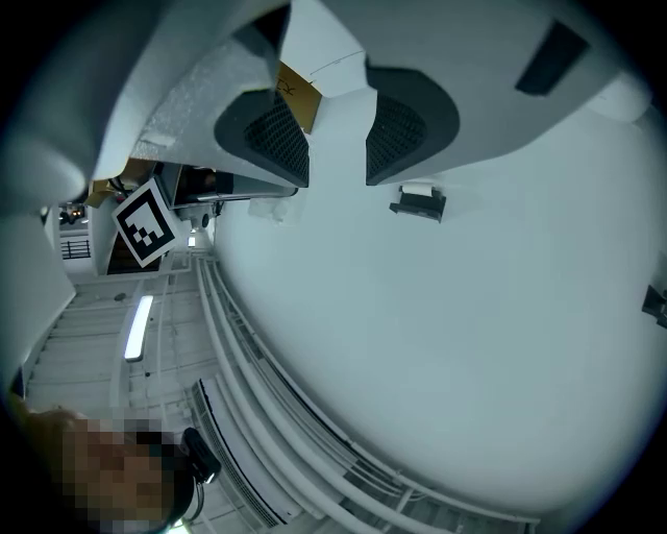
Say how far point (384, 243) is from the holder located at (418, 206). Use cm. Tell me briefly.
Looks like 21.1 cm.
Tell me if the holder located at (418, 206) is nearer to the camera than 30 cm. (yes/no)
no
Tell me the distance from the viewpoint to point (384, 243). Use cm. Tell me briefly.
Depth: 66.3 cm.
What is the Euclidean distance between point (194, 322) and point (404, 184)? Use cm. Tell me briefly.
Around 299.7 cm, point to point.
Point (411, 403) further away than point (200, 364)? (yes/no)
no
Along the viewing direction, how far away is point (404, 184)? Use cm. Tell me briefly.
Roughly 49.0 cm from the viewpoint.
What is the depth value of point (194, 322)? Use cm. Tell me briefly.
The camera is 188.8 cm from point (194, 322).
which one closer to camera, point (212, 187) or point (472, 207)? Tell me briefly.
That's point (212, 187).
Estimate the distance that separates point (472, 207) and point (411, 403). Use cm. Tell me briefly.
Best guess: 92.0 cm.
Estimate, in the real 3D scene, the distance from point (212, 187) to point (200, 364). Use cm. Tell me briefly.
About 229.4 cm.
